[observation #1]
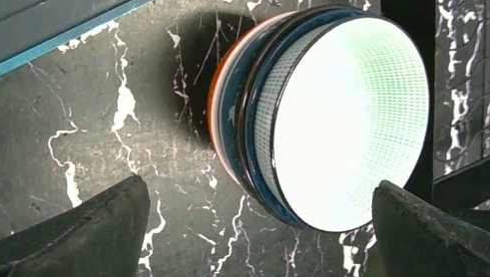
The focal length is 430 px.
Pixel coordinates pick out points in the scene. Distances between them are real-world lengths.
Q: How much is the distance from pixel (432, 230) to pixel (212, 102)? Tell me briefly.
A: Close to 162 millimeters.
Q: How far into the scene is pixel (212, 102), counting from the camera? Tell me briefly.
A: Around 239 millimeters.
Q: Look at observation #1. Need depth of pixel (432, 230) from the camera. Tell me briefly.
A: Estimated at 95 millimeters.
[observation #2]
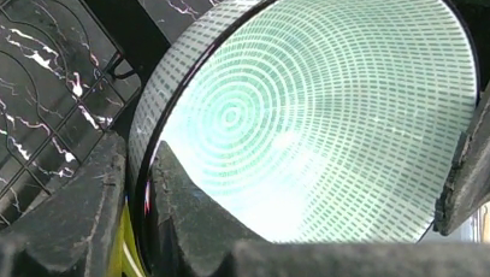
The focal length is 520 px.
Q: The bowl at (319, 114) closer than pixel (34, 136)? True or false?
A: True
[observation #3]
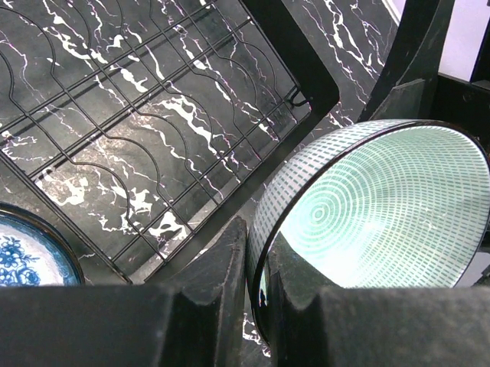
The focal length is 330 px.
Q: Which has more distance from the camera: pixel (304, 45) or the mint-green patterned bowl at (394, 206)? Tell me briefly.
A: Pixel (304, 45) is deeper.
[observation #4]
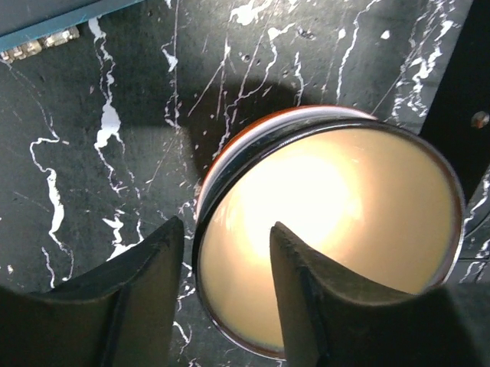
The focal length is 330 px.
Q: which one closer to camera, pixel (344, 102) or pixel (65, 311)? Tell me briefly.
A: Pixel (65, 311) is the nearer one.
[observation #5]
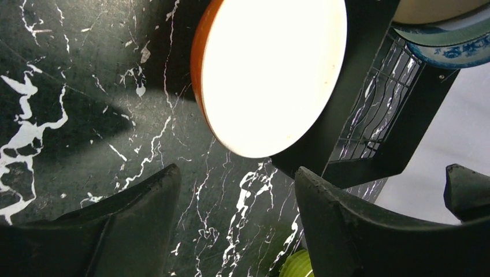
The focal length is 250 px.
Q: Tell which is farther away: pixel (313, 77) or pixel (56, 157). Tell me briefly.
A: pixel (313, 77)
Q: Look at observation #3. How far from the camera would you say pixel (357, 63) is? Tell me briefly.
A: That's 480 millimeters.
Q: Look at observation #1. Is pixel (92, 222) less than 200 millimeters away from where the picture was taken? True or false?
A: True
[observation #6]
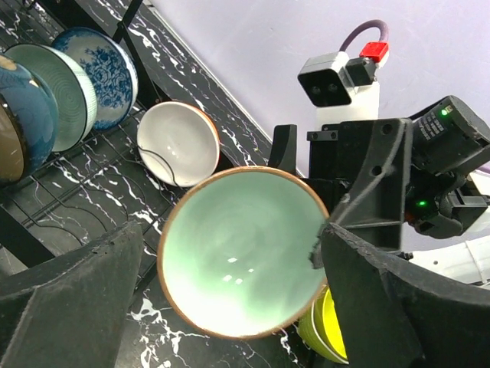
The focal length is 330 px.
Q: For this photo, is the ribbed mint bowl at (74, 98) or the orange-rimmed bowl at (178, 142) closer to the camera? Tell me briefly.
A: The ribbed mint bowl, by the look of it.
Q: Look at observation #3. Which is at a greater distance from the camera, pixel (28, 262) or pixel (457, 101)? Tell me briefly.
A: It would be pixel (28, 262).
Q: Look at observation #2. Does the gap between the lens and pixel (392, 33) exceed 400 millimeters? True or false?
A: False
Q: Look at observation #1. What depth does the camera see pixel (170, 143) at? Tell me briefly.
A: Close to 291 millimeters.
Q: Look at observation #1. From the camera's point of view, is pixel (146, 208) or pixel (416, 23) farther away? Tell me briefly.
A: That's pixel (416, 23).
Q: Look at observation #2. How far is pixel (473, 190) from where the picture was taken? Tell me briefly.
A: Looks like 169 millimeters.
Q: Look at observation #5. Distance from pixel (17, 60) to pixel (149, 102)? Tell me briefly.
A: Best guess: 67 millimeters.
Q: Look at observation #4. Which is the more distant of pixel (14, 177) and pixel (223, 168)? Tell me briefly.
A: That would be pixel (14, 177).
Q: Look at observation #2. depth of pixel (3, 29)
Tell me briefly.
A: Roughly 364 millimeters from the viewpoint.
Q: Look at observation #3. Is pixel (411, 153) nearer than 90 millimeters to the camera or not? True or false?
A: False
